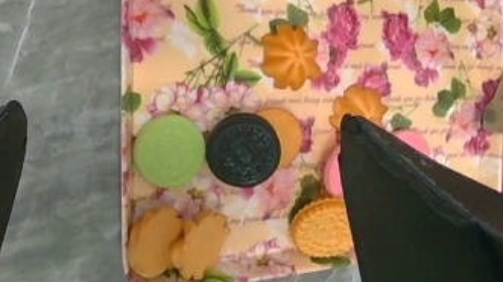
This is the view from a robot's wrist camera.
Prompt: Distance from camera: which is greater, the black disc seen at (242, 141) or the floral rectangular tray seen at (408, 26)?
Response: the floral rectangular tray

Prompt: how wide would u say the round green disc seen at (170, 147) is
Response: 4.3 cm

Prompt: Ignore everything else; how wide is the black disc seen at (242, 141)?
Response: 4.5 cm

